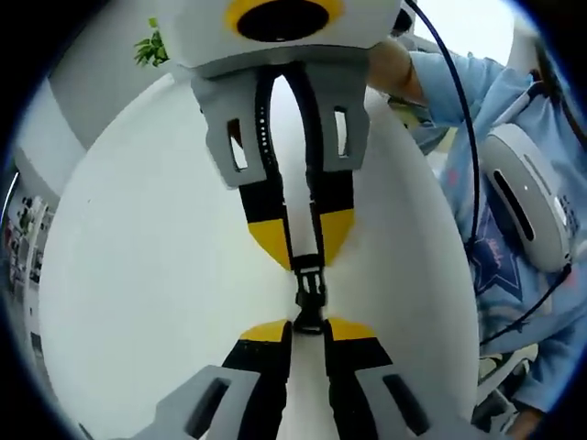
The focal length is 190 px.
**How far is the spot at pixel (231, 154) from where the picture was taken (cm)? No need to be exact. Just the number.**
9

**Could you check which is nearer to the camera, the spot at pixel (147, 143) or the spot at pixel (401, 280)?**
spot at pixel (401, 280)

**Report the depth value at the spot at pixel (195, 234). Measure in cm. No need to be exact. Just the number.**
16

**Checking: how far is the spot at pixel (231, 154) from the spot at pixel (393, 244) (cm)? No need to be exact. Just the number.**
14

**Find the depth of the spot at pixel (221, 324). Measure in cm. No need to be exact. Just the number.**
13

